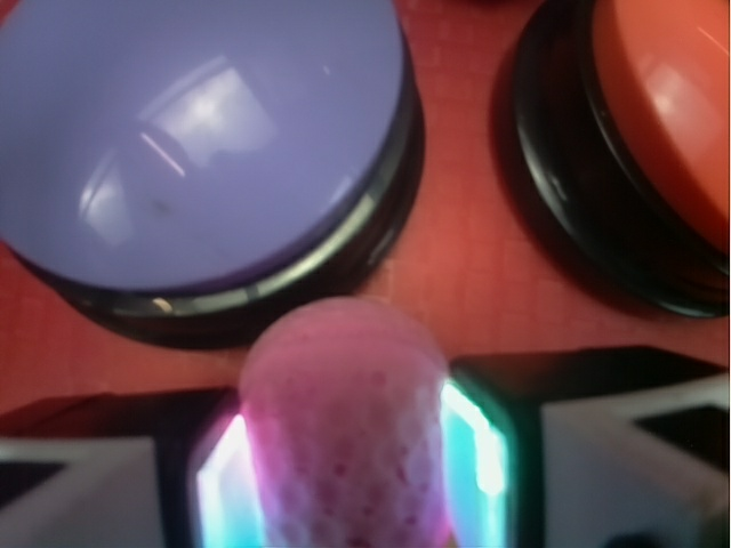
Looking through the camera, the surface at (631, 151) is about 6.0 cm away.
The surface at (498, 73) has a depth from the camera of 8.9 cm.
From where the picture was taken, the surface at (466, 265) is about 8.3 cm away.
